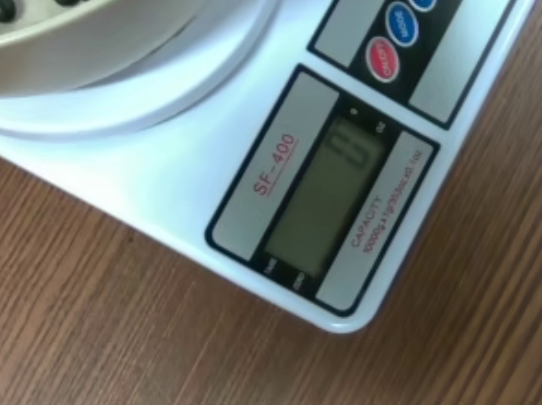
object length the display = 5 centimeters.
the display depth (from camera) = 20 centimeters.
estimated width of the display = 2 centimeters.
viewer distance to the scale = 20 centimeters.
